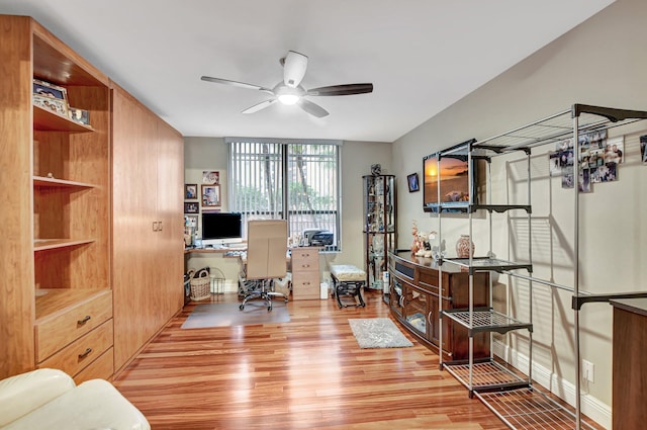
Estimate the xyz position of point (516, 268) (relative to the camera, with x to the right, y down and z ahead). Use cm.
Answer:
(137, 38, 213)

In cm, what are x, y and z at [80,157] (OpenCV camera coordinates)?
(-190, -45, 235)

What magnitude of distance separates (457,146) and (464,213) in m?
0.72

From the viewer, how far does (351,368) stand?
254 cm

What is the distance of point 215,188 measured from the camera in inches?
194

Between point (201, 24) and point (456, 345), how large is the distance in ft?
10.4

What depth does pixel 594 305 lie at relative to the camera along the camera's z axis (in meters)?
1.86

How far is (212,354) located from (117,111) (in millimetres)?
2273

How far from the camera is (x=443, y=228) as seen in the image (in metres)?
3.66

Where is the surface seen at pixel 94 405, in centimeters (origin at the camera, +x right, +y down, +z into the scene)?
(-107, 89, 141)

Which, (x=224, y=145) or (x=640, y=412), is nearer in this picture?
(x=640, y=412)

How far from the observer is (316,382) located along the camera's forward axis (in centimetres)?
234

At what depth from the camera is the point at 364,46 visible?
222cm

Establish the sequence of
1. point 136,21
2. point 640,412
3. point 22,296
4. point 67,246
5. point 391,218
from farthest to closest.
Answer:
point 391,218 > point 67,246 > point 136,21 > point 22,296 > point 640,412

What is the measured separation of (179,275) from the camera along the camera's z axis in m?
3.92

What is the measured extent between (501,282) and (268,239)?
2703 mm

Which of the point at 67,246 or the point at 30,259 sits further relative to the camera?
the point at 67,246

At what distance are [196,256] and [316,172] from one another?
7.91 feet

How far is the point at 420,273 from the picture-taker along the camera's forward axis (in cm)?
304

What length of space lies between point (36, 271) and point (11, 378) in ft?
3.92

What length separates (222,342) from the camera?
10.1ft

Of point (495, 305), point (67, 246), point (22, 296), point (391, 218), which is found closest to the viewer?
point (22, 296)

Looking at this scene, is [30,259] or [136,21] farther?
[136,21]
